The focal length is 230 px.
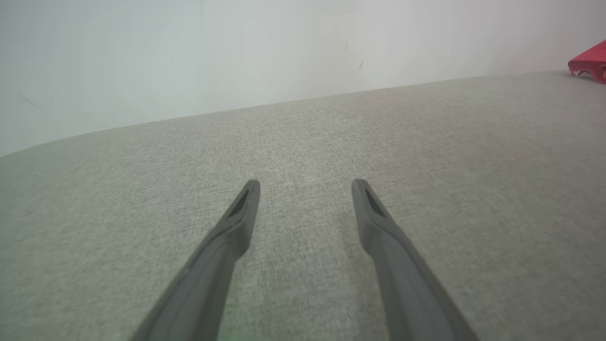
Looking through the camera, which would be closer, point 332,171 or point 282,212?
point 282,212

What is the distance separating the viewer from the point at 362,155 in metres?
0.162

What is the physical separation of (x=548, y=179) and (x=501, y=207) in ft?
0.158

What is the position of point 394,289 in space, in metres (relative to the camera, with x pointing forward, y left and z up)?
(0.065, -0.025, -0.031)

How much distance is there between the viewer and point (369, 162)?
155mm

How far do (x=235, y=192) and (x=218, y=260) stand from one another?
0.074m

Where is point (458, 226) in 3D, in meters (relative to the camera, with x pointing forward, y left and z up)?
(0.112, -0.076, -0.023)

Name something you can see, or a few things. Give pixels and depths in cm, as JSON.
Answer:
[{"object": "pale wall", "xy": [189, 57], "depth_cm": 37.3}]

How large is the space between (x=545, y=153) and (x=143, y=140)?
0.335m

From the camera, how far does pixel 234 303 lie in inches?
3.59

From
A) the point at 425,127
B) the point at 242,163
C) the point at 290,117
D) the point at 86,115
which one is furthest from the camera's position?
the point at 86,115

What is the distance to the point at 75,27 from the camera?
312 mm

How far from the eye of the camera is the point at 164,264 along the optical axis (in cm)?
10.6

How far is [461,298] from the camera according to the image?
88mm

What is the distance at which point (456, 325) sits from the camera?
0.051 metres

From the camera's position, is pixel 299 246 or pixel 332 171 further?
pixel 332 171

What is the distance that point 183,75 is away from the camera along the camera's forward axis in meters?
0.386

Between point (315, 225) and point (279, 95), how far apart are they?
0.384 metres
